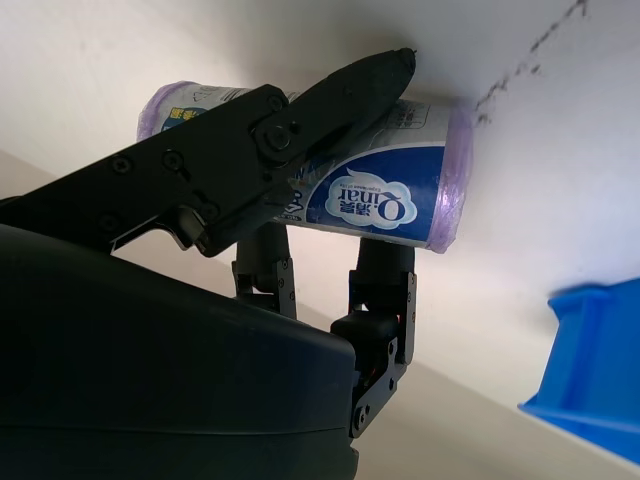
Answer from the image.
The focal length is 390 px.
Measured point to point, the blue tray seen at (x=590, y=355) and pixel (x=401, y=452) are forty-seven centimetres apart.
In this image, the depth of pixel (x=535, y=97) is roughly twelve centimetres.
The depth of pixel (x=573, y=296) is twenty-one centimetres.
